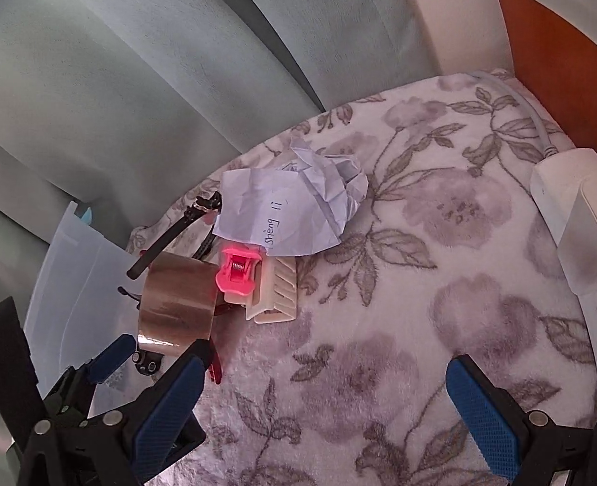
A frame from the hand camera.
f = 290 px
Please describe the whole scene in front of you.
I see a soft, pale blanket with a purple and grey flower pattern, with a grey-green curtain behind it. A small pile of things, including crumpled white paper, a pink clip, a cream clip and a shiny brown roll, sits beside a translucent plastic container. The blue-padded fingers of my gripper are at the bottom, and a white object is at the right edge.
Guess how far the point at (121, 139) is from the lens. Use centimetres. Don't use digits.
thirty centimetres
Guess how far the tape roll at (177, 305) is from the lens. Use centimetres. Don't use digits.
nineteen centimetres
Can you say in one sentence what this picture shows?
My gripper is over a floral blanket where a crumpled piece of paper with handwriting, hair clips, a brown roll and other small items lie in a pile next to a translucent plastic container.
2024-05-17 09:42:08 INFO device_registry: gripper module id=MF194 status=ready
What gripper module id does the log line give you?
MF194
